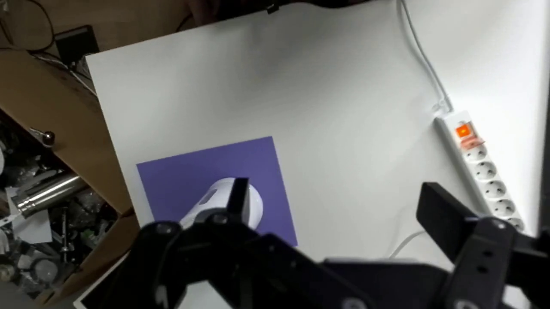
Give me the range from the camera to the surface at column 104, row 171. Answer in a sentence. The surface at column 104, row 171 has a depth from the camera of 110.3 centimetres.
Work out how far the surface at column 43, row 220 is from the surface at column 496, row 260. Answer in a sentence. The real-world distance between the surface at column 43, row 220 and the surface at column 496, row 260 is approximately 138.8 centimetres.
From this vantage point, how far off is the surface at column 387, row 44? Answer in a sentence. The distance between the lens and the surface at column 387, row 44 is 59.4 centimetres.
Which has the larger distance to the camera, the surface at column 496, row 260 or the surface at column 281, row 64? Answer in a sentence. Depth comparison of the surface at column 496, row 260 and the surface at column 281, row 64: the farther is the surface at column 281, row 64.
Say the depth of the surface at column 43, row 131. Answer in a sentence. The camera is separated from the surface at column 43, row 131 by 104.5 centimetres.
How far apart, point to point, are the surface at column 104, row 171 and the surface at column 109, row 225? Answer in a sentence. The distance of the surface at column 104, row 171 from the surface at column 109, row 225 is about 22.1 centimetres.
